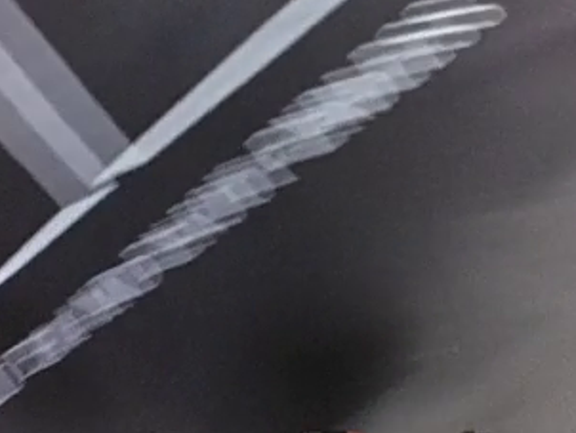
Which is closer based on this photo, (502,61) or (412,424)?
(502,61)

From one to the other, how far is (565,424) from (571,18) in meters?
0.082

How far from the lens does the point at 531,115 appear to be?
0.352ft

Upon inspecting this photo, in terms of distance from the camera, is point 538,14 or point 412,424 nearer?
point 538,14

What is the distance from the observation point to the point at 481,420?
124 mm

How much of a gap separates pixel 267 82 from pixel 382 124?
0.82 inches

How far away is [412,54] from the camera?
0.106 meters

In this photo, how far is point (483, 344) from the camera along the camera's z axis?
0.120 meters

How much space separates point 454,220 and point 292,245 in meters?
0.029

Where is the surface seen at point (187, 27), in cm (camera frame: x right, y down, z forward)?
(-1.7, -3.2, 10.7)

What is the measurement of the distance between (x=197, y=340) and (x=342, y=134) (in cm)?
4.8

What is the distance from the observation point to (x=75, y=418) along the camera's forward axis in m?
0.131

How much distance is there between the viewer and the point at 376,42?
0.106 m

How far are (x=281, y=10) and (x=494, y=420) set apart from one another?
0.090 m

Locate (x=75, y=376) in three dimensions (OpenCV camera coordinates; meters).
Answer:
(-0.044, 0.034, 0.128)

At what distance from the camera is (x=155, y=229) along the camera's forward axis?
0.385 feet

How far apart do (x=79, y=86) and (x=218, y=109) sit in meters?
0.026

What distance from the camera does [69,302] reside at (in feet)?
0.402

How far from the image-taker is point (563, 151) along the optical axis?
4.27 inches

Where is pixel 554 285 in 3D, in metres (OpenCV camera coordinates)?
(0.050, 0.014, 0.115)

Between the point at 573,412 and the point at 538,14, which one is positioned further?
the point at 573,412
